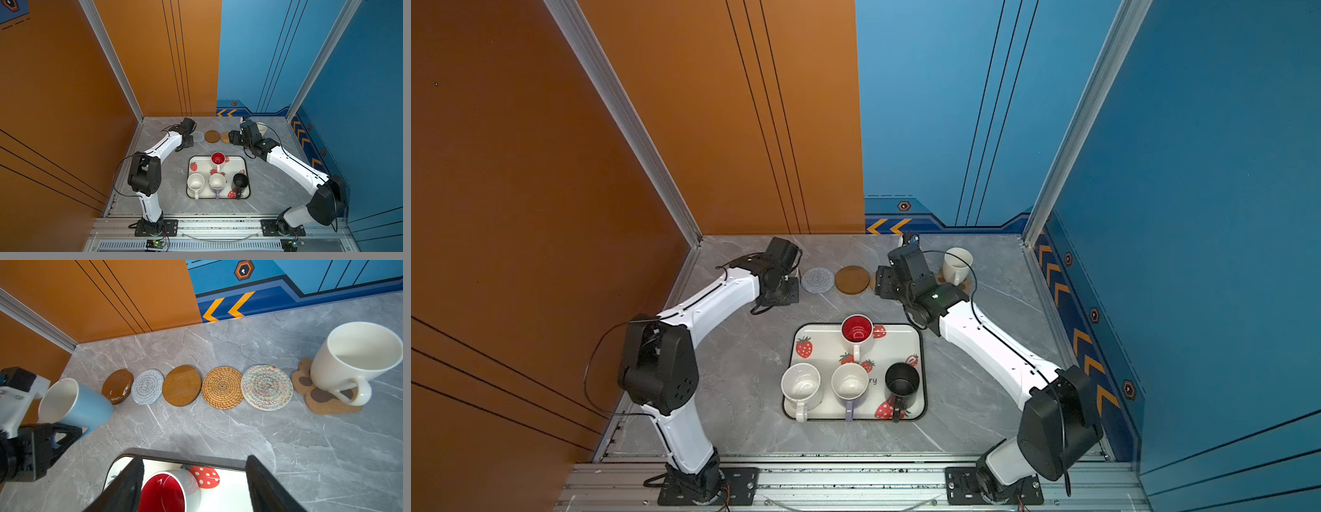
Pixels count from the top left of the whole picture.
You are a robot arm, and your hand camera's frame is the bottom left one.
How much jaw opening does the white woven round at column 267, row 387 require? -> I'd put it at 10.6 cm.
Which of the two, the white woven round at column 267, row 387 or the light blue mug at column 87, row 406, is further from the camera? -> Farther: the white woven round
For this image, determine the depth of the chipped brown disc at column 118, row 385. -> 43.5 cm or so.
